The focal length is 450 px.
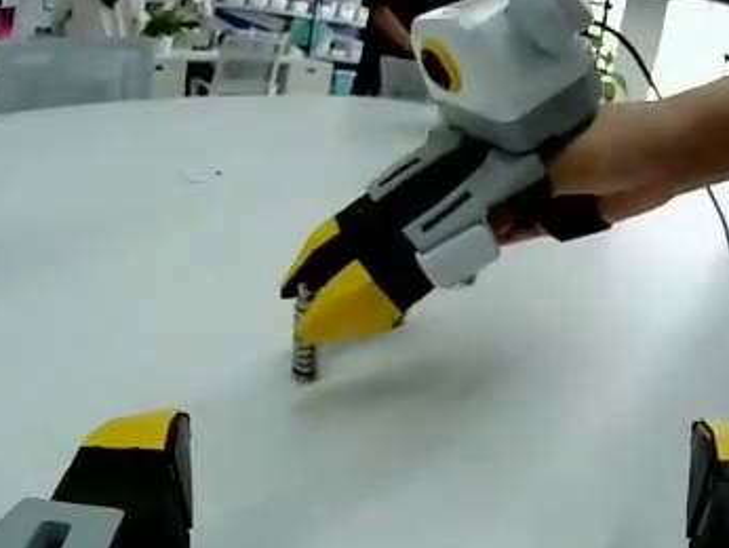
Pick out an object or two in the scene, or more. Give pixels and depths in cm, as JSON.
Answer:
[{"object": "spring", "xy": [306, 361], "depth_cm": 24.1}]

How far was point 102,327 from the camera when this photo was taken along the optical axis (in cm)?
25.1

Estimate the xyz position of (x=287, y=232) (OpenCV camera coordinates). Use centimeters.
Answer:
(-7.2, -3.7, 40.9)

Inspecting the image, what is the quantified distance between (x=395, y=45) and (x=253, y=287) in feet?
4.387

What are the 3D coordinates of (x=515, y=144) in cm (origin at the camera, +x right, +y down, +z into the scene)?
(6.1, -5.3, 17.0)

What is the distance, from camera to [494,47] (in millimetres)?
149

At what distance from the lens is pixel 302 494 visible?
7.07 inches

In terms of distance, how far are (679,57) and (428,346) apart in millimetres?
5367

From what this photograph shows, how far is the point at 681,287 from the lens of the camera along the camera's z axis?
39.1cm

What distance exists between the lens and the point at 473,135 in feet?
0.673

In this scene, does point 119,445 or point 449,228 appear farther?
point 449,228

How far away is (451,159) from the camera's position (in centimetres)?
21.3

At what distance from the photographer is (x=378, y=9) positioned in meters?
1.349

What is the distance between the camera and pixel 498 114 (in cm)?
16.4

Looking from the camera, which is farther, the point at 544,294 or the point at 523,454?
the point at 544,294

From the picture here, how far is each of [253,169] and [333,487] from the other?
463mm

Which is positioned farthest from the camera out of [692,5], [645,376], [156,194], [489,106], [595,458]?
[692,5]

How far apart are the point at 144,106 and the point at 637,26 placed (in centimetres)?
546.4
